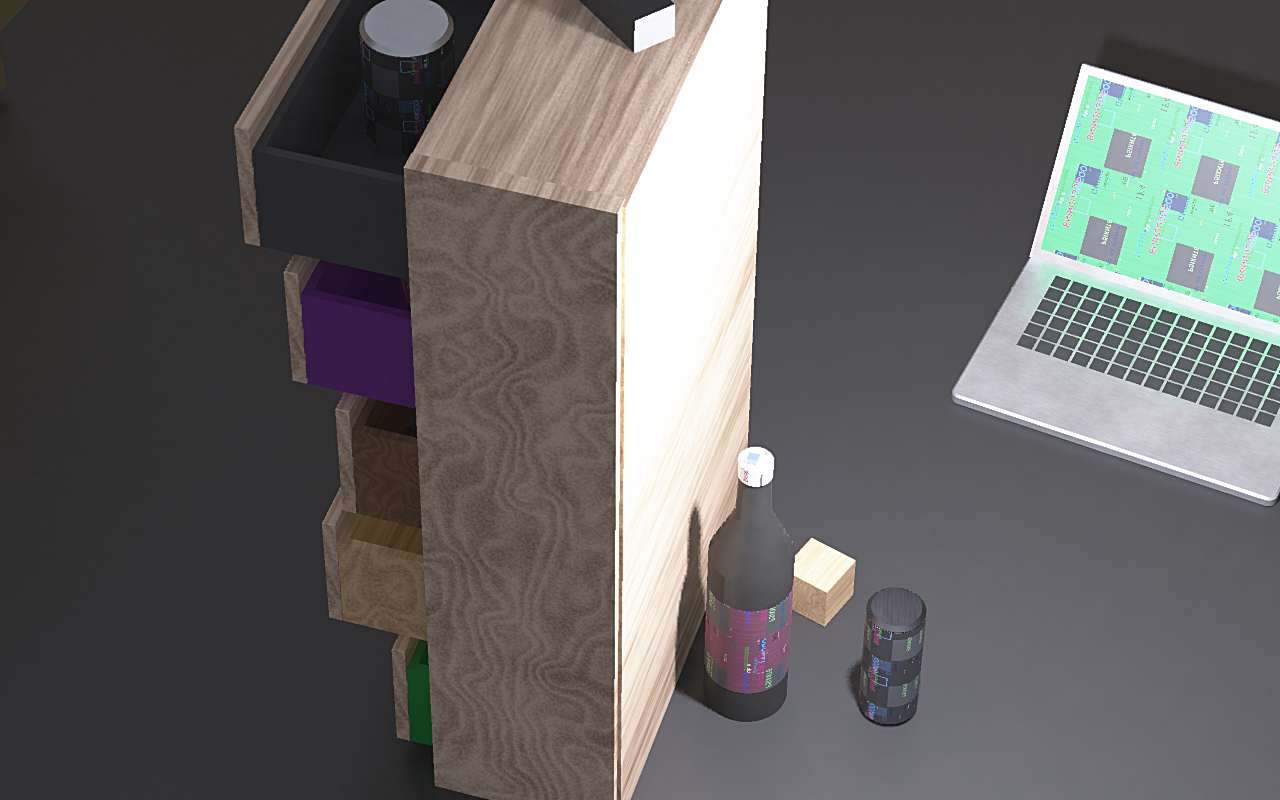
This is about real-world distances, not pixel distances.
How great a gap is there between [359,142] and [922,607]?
666 mm

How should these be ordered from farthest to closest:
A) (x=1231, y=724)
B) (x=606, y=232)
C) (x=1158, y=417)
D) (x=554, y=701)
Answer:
(x=1158, y=417)
(x=1231, y=724)
(x=554, y=701)
(x=606, y=232)

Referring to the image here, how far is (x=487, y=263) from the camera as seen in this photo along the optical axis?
2656 mm

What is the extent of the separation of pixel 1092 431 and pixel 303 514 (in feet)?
2.51

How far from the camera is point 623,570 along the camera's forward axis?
2868 mm

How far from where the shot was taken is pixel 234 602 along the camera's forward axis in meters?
3.28

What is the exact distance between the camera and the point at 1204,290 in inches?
139.59

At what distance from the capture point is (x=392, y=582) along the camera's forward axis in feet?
9.83

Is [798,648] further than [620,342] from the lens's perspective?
Yes

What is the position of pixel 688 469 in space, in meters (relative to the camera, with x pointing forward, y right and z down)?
(3.044, 0.042, 0.060)

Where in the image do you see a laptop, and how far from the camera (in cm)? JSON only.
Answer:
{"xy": [1150, 291], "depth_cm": 356.6}

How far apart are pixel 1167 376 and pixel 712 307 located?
2.221 feet

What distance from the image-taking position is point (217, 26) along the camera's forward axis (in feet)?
12.70

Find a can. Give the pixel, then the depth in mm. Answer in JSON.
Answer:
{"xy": [892, 655], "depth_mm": 3110}

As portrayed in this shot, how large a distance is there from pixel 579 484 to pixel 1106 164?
970 millimetres

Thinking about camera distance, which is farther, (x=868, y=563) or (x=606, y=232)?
(x=868, y=563)

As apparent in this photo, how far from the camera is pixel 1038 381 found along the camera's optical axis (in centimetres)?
347.7

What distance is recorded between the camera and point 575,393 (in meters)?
2.73

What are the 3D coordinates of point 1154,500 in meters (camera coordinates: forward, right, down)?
(3.382, 0.492, 0.096)
